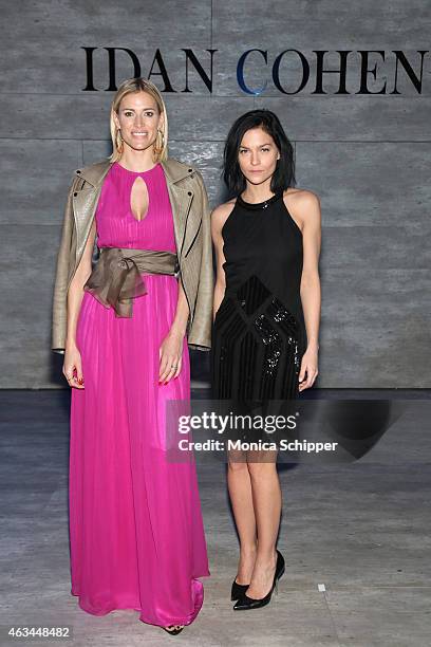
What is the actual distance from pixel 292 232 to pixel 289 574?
1.51 m

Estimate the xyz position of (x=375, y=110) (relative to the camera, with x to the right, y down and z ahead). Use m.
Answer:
(1.35, -1.80, 7.55)

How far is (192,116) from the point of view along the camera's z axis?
753 centimetres

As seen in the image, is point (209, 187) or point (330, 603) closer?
point (330, 603)

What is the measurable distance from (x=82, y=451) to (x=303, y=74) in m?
5.03

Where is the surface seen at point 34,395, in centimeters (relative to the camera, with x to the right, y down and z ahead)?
(-153, 61, 755)

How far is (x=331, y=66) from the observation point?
7.50 m

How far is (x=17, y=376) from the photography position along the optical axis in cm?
778

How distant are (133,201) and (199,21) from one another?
472 cm

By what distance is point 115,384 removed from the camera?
3.27 metres

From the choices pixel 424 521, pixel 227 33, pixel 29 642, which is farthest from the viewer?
pixel 227 33

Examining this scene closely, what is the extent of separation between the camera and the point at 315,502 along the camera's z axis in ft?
15.8

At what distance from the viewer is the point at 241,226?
330 cm

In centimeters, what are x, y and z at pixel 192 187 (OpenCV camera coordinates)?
(-8, -49, 322)

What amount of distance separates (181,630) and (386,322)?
496cm

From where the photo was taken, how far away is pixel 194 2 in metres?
7.41

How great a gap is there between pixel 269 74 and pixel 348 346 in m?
2.41

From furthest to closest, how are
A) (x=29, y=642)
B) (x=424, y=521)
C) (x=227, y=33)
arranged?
(x=227, y=33), (x=424, y=521), (x=29, y=642)

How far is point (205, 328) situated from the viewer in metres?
3.28

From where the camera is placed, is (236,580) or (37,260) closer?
(236,580)

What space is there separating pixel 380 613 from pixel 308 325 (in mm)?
1146

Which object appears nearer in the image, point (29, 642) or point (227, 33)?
point (29, 642)

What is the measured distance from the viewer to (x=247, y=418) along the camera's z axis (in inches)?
131
